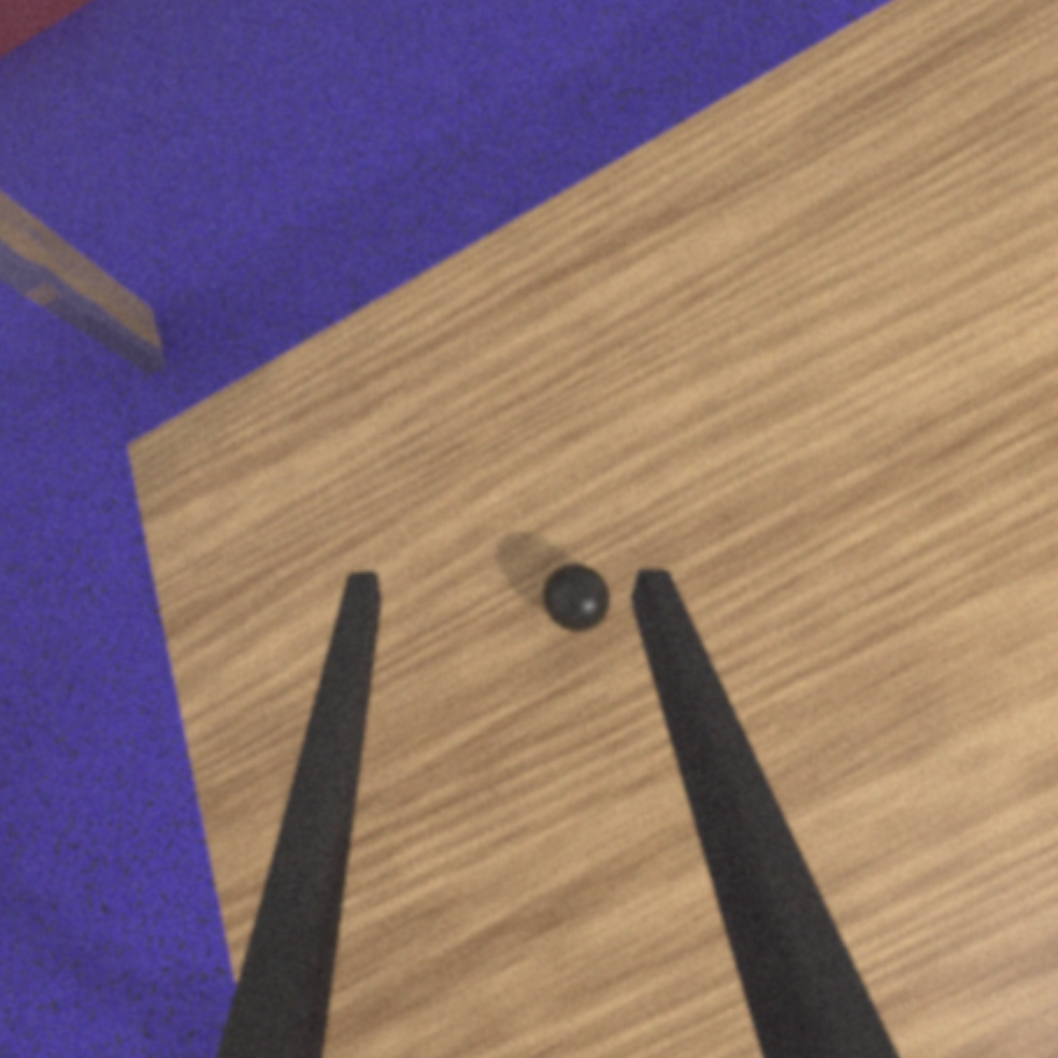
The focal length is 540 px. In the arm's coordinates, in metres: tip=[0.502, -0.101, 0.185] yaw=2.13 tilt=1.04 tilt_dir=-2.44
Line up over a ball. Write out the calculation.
Ball: pixel (575, 598)
Going straight down, the gripper lands at: (568, 633)
Offset right in the image ≈ 0.008 m
Offset up in the image ≈ 0.016 m
Image right, in the arm's axes = (cos(yaw), sin(yaw)) = (cos(2.13), sin(2.13)) = (-0.531, 0.848)
Image up, in the arm's axes = (-sin(yaw), cos(yaw)) = (-0.848, -0.531)
Move = offset right × image right + offset up × image up = 0.008 × (-0.531, 0.848) + 0.016 × (-0.848, -0.531) = (-0.018, -0.002) m
Target = tip + move = (0.502, -0.101) + (-0.018, -0.002) = (0.484, -0.103) m
Length of the move = √((-0.018)² + (-0.002)²) = 0.018 m
Lined up to begin with (within 0.02 m)? 0.018 < 0.02, so yes
